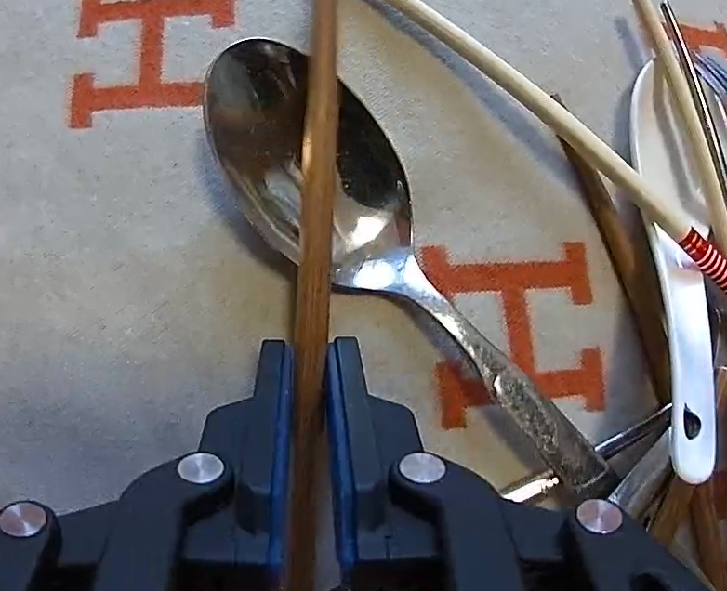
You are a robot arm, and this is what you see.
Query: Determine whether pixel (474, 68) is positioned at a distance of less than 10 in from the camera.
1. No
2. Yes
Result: 2
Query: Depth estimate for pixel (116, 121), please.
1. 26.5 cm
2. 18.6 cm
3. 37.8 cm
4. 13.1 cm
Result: 4
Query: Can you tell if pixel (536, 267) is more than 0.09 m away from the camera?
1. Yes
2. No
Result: 1
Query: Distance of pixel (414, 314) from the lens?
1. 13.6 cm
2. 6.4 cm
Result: 1
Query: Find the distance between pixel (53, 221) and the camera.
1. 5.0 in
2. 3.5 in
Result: 1
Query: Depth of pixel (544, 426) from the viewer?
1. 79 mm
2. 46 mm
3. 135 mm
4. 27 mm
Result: 3
